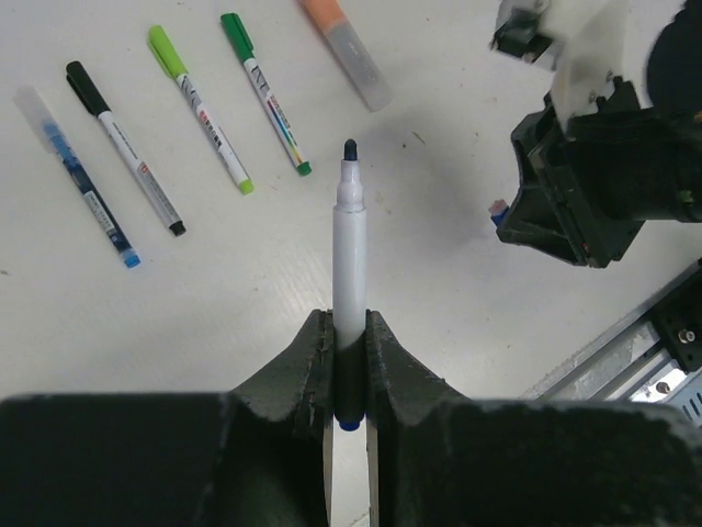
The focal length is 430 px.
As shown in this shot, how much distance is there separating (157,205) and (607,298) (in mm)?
392

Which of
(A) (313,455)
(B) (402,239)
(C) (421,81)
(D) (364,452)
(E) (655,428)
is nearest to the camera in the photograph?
(E) (655,428)

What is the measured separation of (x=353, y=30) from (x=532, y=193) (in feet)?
0.666

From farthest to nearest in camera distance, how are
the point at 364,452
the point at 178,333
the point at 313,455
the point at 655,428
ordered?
the point at 364,452 → the point at 178,333 → the point at 313,455 → the point at 655,428

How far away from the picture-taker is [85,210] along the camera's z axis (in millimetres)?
295

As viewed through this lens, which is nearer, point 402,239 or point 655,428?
point 655,428

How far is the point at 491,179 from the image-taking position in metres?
0.382

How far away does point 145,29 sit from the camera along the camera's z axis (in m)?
0.323

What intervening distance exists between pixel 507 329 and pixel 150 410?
36.5 cm

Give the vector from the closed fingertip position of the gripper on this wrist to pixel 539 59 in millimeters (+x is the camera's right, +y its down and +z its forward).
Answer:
(90, -118, 56)

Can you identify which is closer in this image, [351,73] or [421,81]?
[351,73]

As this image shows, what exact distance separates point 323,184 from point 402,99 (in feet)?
0.353

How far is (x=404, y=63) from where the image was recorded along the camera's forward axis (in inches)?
14.81

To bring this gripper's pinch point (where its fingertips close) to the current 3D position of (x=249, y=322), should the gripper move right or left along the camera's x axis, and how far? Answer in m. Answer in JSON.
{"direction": "left", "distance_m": 0.074}

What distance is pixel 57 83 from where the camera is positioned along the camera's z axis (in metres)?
0.302

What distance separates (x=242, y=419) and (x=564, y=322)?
39.6 cm

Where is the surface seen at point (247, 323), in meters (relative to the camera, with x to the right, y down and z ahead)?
(-0.076, 0.040, 0.312)

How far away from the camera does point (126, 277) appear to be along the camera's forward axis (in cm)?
29.6

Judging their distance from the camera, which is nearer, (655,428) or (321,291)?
(655,428)

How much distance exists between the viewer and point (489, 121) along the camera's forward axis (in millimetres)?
390

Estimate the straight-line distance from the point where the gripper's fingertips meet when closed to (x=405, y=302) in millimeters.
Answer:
201

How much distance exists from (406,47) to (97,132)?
0.858 ft

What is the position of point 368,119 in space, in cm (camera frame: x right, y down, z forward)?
(1.4, -12.4, 36.0)

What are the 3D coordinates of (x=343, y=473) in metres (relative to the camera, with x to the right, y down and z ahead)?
(-0.006, 0.151, 0.314)

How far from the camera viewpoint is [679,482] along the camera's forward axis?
1.16 inches

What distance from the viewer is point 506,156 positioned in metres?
0.389

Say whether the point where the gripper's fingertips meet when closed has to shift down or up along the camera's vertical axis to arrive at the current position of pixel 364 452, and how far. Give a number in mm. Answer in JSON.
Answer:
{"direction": "down", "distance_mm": 120}
